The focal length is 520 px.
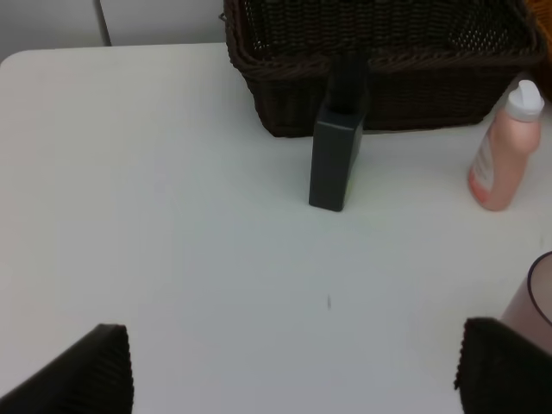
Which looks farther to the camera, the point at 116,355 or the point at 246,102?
the point at 246,102

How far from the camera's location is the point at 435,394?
14.83 inches

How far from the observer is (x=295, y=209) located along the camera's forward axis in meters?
0.487

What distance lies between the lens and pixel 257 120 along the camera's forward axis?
56.7cm

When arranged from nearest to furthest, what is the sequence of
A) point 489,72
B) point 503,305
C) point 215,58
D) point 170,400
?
point 170,400
point 503,305
point 489,72
point 215,58

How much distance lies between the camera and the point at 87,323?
1.343 ft

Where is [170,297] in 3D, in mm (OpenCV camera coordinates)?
(-84, 75, 425)

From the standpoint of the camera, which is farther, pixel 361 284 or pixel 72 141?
pixel 72 141

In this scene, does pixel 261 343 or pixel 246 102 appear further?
pixel 246 102

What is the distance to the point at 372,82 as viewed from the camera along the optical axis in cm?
48.9

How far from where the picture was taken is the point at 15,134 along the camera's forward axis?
0.547m

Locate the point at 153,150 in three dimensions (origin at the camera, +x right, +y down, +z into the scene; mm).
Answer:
(-124, -55, 535)

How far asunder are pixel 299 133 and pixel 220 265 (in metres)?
0.175

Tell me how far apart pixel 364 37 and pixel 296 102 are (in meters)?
0.188

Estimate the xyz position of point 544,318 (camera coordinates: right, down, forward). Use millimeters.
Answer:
(158, 67, 311)

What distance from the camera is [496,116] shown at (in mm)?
442

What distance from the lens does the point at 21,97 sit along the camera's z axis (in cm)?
58.5

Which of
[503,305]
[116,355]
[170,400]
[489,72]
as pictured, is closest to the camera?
[116,355]

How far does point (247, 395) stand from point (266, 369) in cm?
2.3

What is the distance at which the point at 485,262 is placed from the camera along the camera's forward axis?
1.479ft

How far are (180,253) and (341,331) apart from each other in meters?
0.151

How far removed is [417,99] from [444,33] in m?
0.166

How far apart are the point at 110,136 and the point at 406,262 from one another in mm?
322
